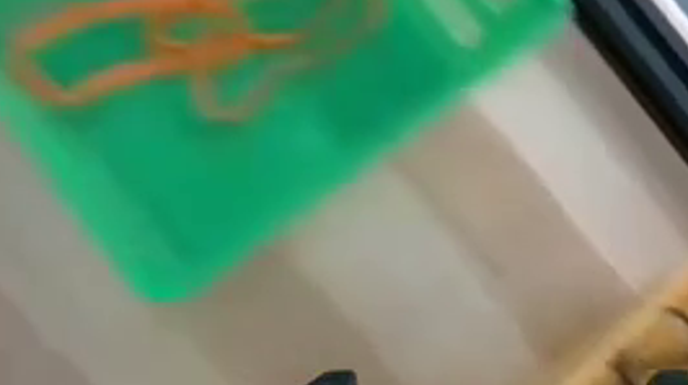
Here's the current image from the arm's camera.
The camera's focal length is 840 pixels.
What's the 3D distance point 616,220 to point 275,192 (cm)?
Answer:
Roughly 12.5 centimetres.
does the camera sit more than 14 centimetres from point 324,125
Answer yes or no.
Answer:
Yes.
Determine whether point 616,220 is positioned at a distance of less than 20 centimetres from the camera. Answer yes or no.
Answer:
No.
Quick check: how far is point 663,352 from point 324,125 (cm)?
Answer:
Roughly 14.5 centimetres.
